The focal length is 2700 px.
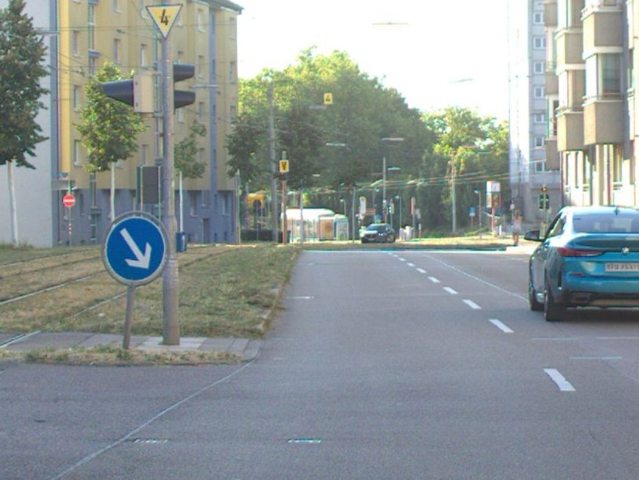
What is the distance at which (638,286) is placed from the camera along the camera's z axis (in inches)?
1266

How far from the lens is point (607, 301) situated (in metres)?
32.5

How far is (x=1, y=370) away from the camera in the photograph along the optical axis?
23.0m

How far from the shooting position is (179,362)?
2411cm

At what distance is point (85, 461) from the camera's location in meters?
15.0

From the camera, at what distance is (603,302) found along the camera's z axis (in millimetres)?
32538
